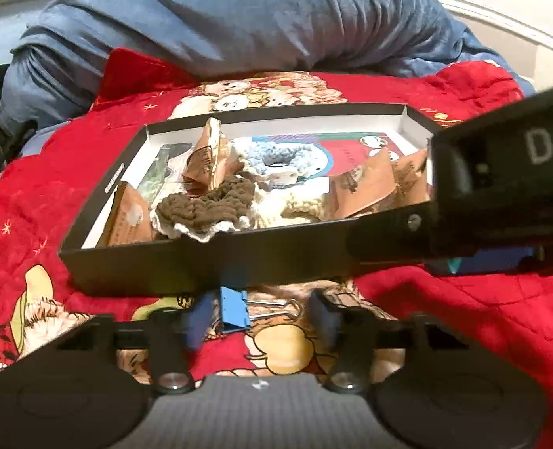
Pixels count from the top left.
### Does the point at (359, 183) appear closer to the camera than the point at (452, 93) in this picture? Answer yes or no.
yes

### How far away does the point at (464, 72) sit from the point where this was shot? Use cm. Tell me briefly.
The camera is 51.5 cm from the point at (464, 72).

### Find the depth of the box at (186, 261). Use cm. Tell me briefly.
The box at (186, 261) sits about 14.7 cm away.

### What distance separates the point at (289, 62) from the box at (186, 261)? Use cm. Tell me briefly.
My estimate is 59.9 cm.

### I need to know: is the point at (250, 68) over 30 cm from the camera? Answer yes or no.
yes

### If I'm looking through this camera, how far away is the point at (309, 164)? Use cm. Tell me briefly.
It's 26.9 cm away.

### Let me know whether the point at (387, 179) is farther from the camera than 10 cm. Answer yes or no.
yes

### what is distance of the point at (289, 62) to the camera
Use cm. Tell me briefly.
Roughly 59.8 cm.

